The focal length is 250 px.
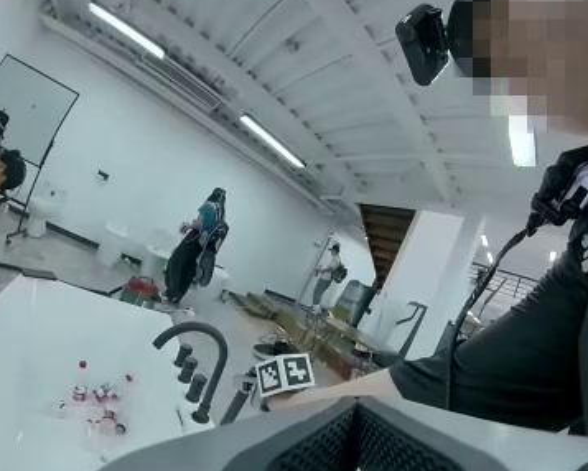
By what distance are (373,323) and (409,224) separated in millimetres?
1847

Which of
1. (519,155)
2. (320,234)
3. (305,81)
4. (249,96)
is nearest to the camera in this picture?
(519,155)

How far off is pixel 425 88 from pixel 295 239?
14.308 ft

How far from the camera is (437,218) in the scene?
3388 millimetres

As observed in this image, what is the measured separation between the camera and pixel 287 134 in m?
3.974

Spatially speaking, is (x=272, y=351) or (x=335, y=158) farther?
(x=335, y=158)

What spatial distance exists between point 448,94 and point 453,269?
1.947m

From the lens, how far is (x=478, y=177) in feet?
7.956

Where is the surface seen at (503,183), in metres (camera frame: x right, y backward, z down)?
(2.341, -2.230, -0.704)

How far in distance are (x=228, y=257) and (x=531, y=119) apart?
5032 millimetres

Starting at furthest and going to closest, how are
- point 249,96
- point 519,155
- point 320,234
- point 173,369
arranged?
1. point 320,234
2. point 249,96
3. point 519,155
4. point 173,369

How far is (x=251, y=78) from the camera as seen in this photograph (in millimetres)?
3103

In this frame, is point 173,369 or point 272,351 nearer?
point 173,369

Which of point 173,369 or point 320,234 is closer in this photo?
point 173,369

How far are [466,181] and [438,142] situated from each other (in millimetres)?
727

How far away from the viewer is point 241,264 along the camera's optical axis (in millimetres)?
5272

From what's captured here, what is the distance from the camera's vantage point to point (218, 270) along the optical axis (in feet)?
14.830

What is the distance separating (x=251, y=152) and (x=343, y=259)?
294.8 cm

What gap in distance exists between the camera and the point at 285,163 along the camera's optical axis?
5123 mm

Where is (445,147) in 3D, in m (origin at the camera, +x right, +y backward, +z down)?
(1.606, -2.382, -1.041)

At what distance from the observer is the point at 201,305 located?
370.9cm

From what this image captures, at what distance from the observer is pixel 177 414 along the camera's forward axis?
676 millimetres

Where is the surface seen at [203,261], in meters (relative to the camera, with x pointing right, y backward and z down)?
(-1.206, -3.327, 0.315)
